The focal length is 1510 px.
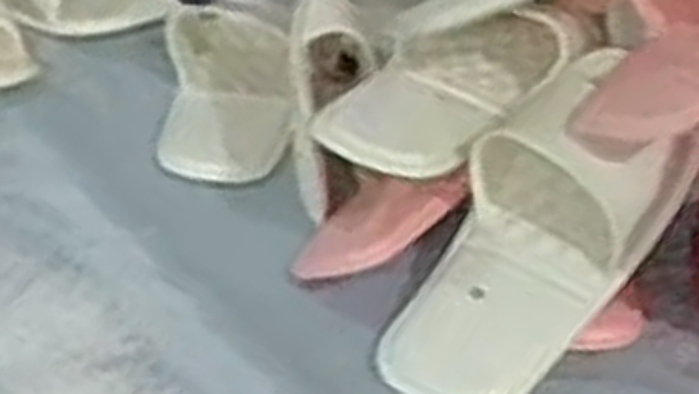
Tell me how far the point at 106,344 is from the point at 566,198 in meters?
0.26

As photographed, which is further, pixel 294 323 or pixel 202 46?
pixel 202 46

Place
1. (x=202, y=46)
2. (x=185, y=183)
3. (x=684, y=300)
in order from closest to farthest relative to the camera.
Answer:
1. (x=684, y=300)
2. (x=185, y=183)
3. (x=202, y=46)

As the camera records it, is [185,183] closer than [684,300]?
No

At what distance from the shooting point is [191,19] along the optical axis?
1.09m

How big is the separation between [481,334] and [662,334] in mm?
99

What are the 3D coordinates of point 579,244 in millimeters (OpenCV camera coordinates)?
(127, 26, 827)

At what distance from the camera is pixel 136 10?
1157mm

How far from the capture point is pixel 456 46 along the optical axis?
3.027 ft

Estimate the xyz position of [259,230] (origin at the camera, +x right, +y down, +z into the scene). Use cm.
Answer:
(-5.4, 2.1, 91.9)

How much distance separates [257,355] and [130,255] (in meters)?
0.13

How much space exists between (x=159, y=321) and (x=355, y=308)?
10.7cm

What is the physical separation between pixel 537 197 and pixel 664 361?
12.3 centimetres

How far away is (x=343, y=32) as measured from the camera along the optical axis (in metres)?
0.97

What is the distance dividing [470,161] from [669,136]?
11.7cm

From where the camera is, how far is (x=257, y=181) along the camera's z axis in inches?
37.76

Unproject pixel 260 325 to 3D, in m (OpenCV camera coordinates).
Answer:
(-0.049, 0.071, 0.840)

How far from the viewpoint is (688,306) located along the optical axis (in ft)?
2.64

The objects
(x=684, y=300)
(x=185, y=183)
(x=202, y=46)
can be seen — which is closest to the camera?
(x=684, y=300)

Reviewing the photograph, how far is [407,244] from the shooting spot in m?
0.85

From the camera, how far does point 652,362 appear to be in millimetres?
797

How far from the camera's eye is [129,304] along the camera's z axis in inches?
33.37
